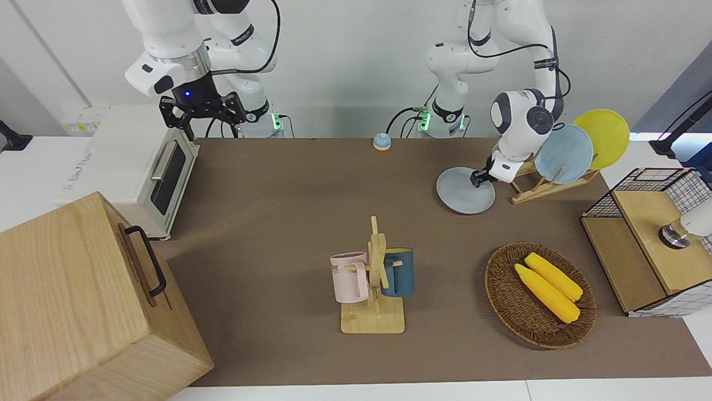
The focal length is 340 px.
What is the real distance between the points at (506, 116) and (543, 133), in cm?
10.1
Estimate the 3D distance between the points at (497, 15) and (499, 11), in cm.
1.2
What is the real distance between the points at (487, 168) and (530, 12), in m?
0.409
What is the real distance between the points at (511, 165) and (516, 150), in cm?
6.3
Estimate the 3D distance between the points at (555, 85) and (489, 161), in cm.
25.0
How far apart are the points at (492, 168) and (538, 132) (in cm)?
15.5
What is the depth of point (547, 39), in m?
0.848
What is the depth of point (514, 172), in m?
0.925
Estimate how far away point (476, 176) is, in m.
1.038
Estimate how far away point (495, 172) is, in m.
0.930
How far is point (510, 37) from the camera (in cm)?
86.7
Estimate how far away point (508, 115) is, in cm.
87.0
